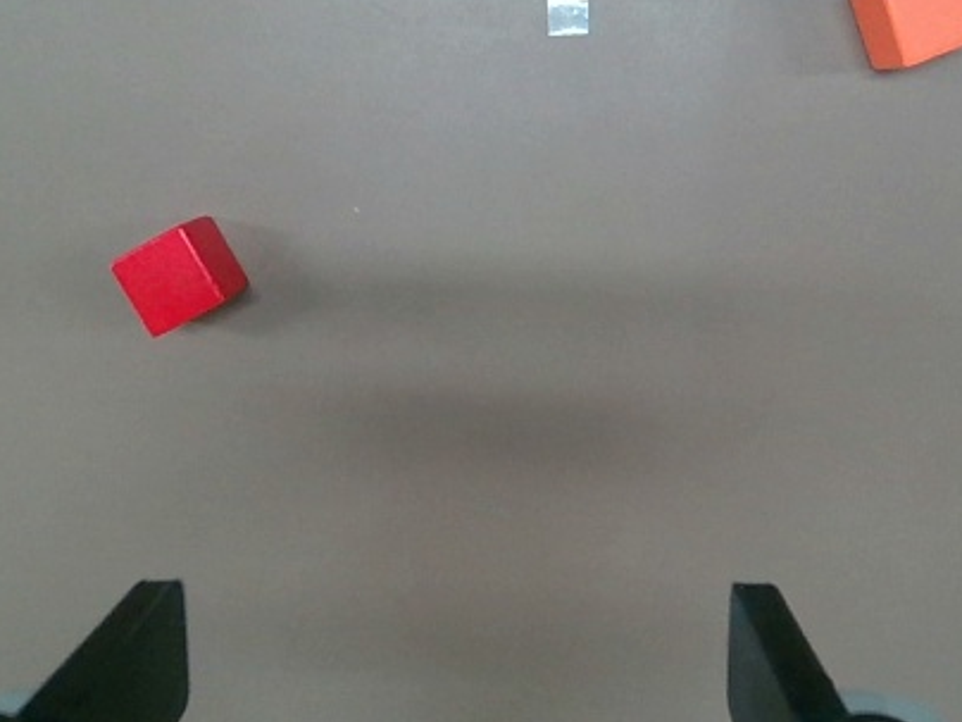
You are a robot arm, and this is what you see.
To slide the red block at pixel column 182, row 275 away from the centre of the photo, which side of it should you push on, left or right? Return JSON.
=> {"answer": "right"}
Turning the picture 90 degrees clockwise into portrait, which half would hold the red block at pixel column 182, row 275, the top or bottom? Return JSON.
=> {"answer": "top"}
